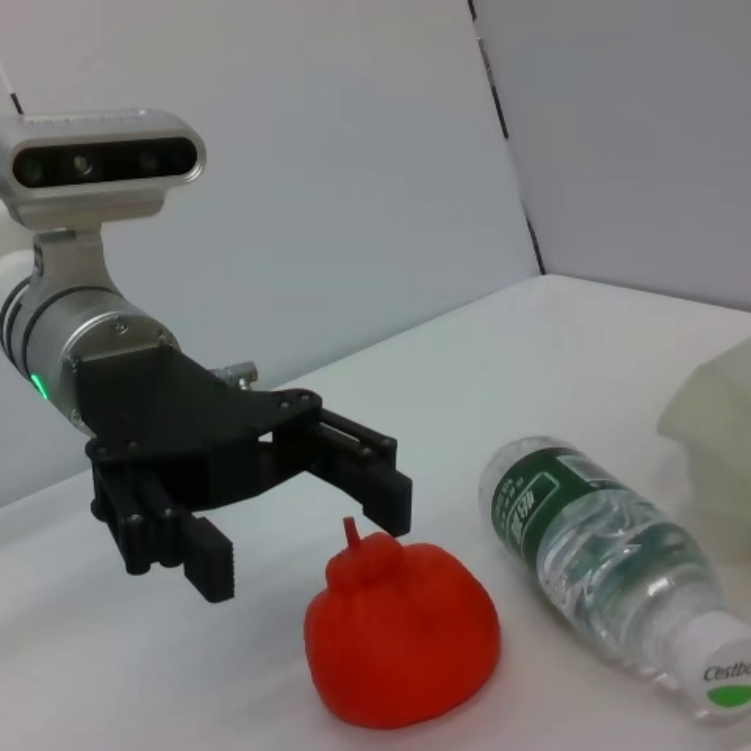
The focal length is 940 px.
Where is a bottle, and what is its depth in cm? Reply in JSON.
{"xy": [618, 570], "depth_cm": 37.0}
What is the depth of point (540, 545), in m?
0.41
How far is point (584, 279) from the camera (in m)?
0.86
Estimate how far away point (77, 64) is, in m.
0.78
